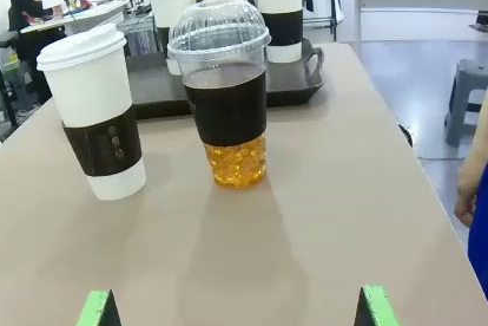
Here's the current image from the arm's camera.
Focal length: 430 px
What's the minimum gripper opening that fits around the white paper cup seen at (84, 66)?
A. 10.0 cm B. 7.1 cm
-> B
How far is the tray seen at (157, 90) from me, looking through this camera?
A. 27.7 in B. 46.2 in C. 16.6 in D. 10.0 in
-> A
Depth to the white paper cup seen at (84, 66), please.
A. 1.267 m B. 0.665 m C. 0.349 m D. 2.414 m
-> C
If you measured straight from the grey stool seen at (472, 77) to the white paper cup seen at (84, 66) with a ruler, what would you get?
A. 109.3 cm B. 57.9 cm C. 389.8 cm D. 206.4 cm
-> D
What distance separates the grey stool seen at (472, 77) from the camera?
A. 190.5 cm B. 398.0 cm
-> A
